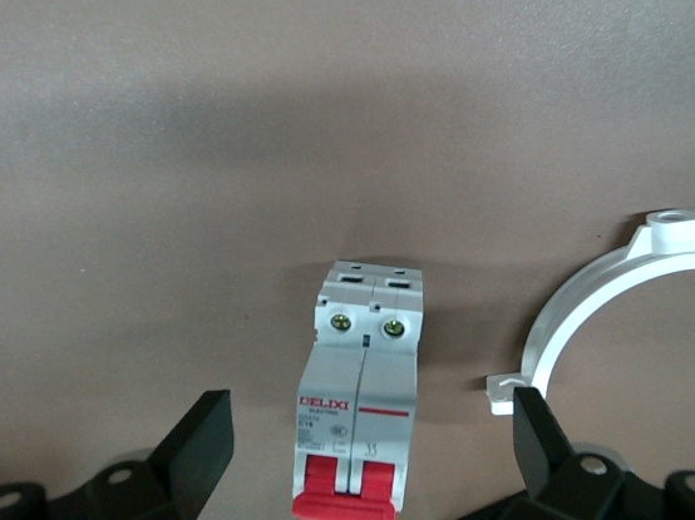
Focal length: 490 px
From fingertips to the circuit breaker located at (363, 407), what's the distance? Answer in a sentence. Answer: The circuit breaker located at (363, 407) is located 17 mm from the end effector's fingertips.
